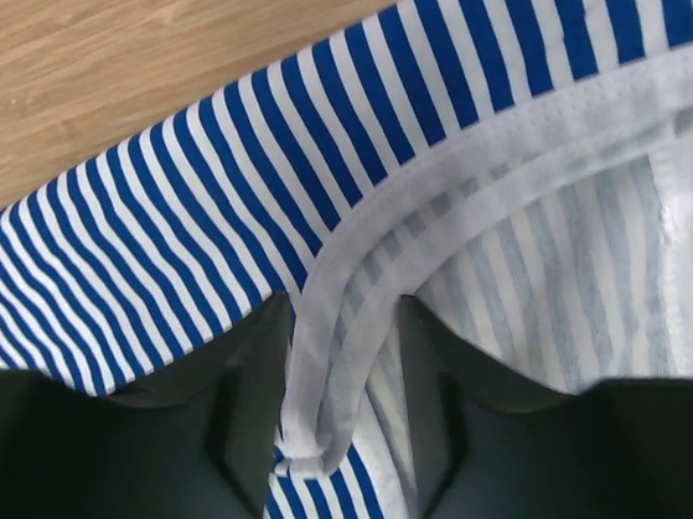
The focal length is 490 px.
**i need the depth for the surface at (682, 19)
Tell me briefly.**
0.105 m from the camera.

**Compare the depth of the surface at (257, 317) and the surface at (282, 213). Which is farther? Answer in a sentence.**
The surface at (282, 213) lies farther out.

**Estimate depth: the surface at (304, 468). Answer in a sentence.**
The surface at (304, 468) sits about 0.161 m away.

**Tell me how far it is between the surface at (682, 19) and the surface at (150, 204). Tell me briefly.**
0.156 m

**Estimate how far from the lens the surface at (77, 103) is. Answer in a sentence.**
It's roughly 0.167 m from the lens.

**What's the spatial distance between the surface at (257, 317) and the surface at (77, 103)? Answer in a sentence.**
That's roughly 0.110 m.

